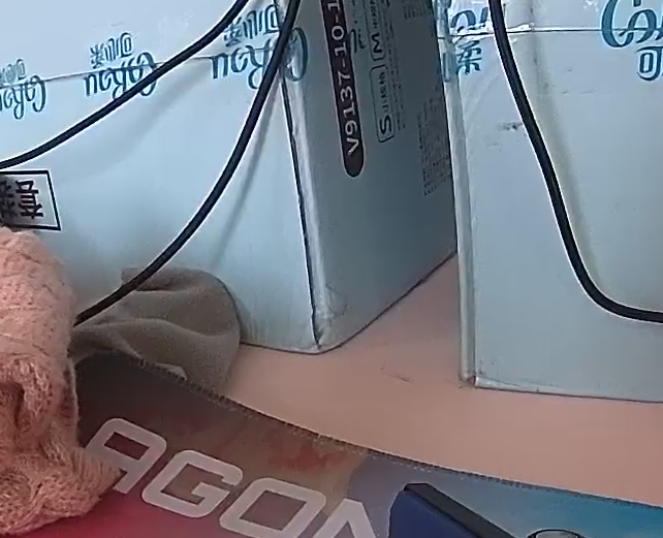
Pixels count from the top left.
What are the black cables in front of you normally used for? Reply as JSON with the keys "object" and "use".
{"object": "black cables", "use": "carrying power or data between devices"}

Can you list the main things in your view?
Boxes, black cables, knit fabric, grey cloth, printed mat, dark blue object

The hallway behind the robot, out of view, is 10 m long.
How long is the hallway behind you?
The hallway behind me is 10 m long.

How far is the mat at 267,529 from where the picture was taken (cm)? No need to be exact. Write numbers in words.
twenty-four centimetres

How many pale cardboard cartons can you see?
Two cartons

